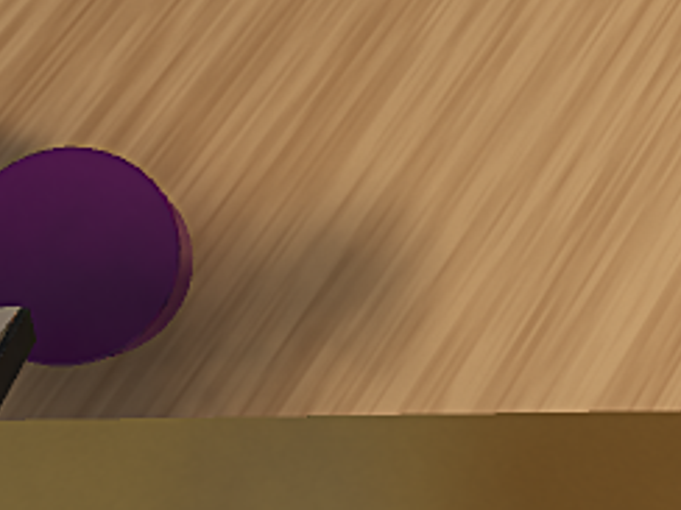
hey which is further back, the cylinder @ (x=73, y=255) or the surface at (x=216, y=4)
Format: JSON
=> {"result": "surface at (x=216, y=4)"}
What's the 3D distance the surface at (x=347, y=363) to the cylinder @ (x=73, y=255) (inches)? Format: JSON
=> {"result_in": 2.4}
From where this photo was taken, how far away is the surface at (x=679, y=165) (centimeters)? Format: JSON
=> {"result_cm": 19.7}
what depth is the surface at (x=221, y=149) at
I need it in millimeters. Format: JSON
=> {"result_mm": 188}
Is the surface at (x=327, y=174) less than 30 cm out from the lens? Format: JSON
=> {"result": true}
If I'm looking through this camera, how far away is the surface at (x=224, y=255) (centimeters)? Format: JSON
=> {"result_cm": 18.7}
